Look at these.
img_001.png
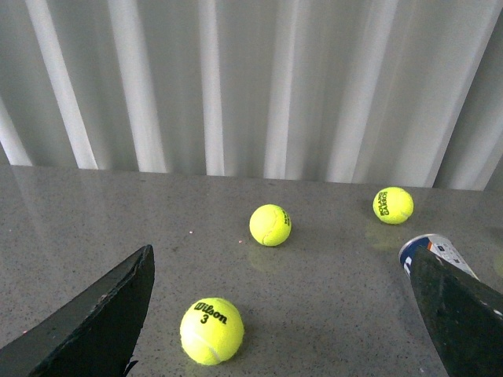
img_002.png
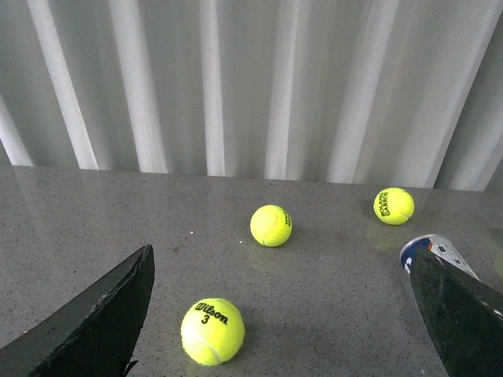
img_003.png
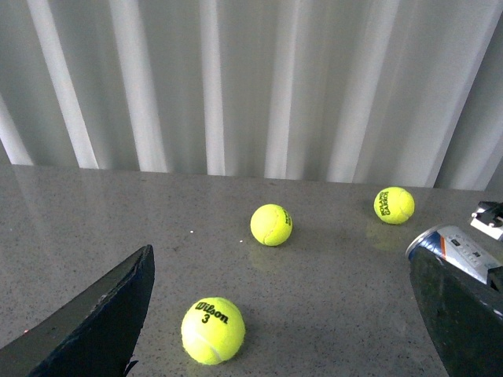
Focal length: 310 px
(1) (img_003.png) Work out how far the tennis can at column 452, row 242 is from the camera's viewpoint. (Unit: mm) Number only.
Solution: 386
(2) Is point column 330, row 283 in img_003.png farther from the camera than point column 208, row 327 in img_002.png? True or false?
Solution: True
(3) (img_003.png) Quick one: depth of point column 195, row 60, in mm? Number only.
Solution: 598
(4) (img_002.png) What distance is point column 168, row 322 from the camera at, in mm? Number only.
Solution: 384
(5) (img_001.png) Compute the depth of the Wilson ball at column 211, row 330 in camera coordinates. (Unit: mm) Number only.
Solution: 315
